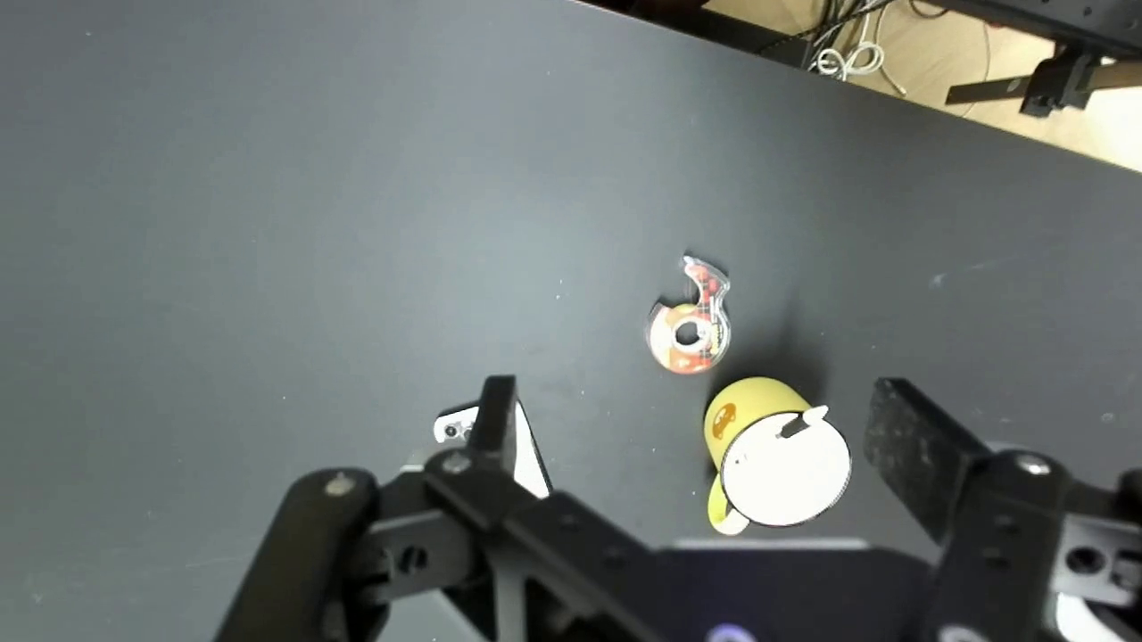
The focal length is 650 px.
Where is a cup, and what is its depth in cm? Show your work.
Position in the image: (779, 448)
Edges: (774, 380), (781, 526)
Size in pixels = sqrt((781 - 774)^2 + (526 - 380)^2) = 146 px
True size ≈ 11.2 cm
Depth = focal length * true size / size in pixels = 650 * 11.2 / 146 = 49.9 cm
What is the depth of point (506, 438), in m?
0.128
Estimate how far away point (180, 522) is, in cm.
57.0
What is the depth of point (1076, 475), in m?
0.591
